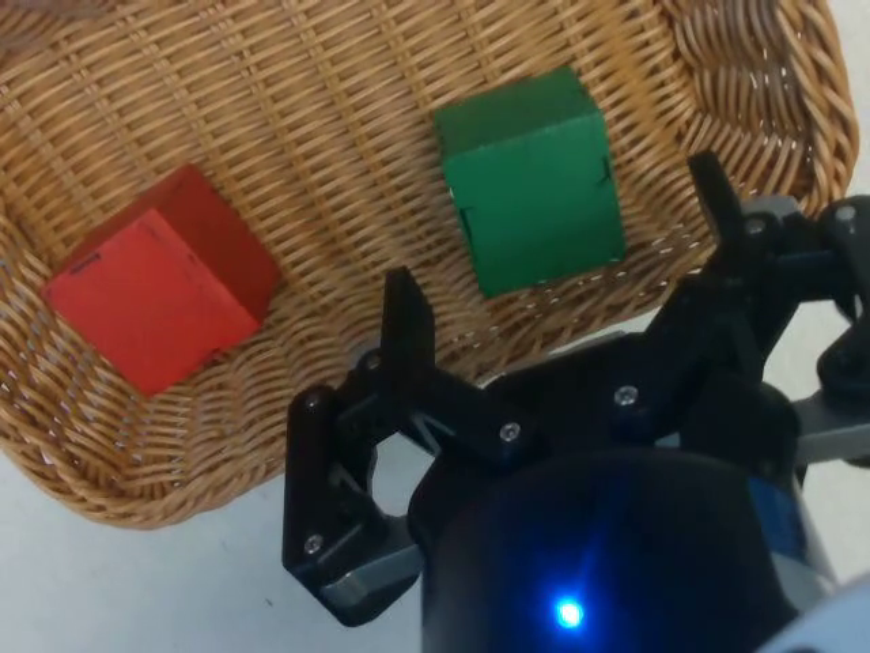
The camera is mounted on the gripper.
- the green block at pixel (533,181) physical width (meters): 0.048
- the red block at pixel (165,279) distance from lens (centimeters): 25.8
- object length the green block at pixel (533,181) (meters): 0.070
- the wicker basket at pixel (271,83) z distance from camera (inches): 11.3
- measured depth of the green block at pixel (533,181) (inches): 9.9
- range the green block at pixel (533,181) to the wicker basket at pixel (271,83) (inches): 4.0
